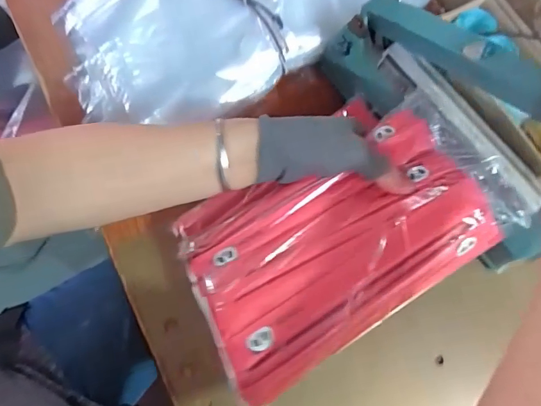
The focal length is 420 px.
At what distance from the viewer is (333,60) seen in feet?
1.517

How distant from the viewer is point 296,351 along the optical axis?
31.2cm

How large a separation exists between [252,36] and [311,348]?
0.341 m

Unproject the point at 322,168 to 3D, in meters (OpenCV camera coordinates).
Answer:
(0.043, -0.029, 0.346)

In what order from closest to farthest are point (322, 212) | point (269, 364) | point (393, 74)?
point (269, 364)
point (322, 212)
point (393, 74)

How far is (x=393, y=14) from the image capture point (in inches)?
14.94

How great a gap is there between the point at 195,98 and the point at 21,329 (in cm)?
30.6

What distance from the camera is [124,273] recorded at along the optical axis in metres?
0.474

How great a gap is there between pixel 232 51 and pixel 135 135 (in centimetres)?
19.6

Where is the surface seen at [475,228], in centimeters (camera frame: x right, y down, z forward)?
(15.8, 2.0, 31.8)

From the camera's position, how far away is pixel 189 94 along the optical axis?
468 millimetres

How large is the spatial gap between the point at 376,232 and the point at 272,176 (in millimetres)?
98

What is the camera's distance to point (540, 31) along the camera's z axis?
428 mm

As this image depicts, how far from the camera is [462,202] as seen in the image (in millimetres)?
324

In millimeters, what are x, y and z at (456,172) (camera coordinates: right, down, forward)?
(151, -25, 334)

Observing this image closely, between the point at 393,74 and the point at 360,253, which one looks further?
the point at 393,74

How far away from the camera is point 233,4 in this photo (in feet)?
1.568

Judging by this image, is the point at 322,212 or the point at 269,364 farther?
the point at 322,212

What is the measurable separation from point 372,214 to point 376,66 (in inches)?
7.02

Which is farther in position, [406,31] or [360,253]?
[406,31]

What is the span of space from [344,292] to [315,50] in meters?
0.288

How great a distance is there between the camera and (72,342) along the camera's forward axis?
1.547ft

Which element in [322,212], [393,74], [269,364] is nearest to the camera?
[269,364]
